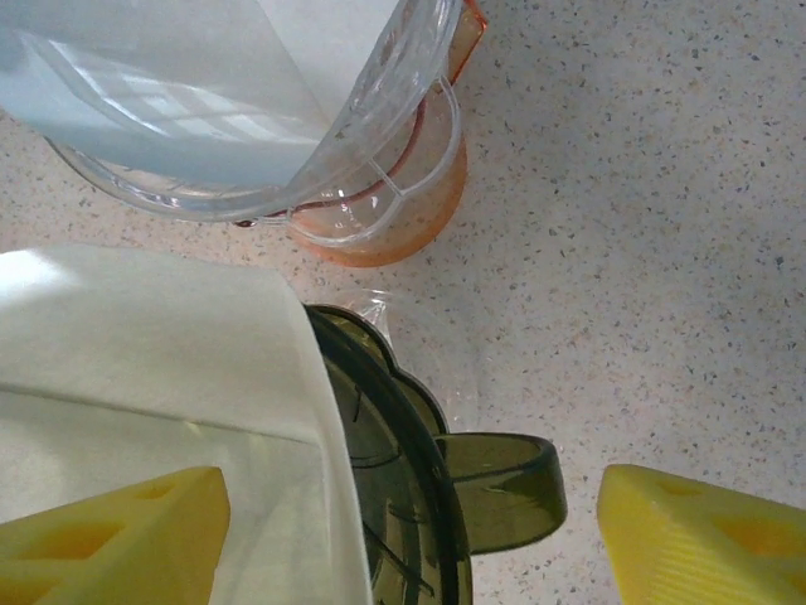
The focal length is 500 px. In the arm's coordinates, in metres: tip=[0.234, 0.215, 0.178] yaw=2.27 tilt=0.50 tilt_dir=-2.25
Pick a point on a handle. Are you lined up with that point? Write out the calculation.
Handle: at (508, 478)
Going straight down, the gripper lands at: (444, 383)
Error right in the picture ≈ 0.017 m
Error up in the picture ≈ 0.004 m
Picture right, in the arm's axes = (cos(yaw), sin(yaw)) = (cos(2.27), sin(2.27)) = (-0.644, 0.765)
Picture up, in the arm's axes = (-sin(yaw), cos(yaw)) = (-0.765, -0.644)
Move = error right × picture right + error up × picture up = 0.017 × (-0.644, 0.765) + 0.004 × (-0.765, -0.644) = (-0.014, 0.010) m
New position = tip + move = (0.234, 0.215) + (-0.014, 0.010) = (0.220, 0.225) m
Distance to move = √((-0.014)² + 0.010²) = 0.017 m
Lined up (within 0.02 m)? 0.017 < 0.02, so yes
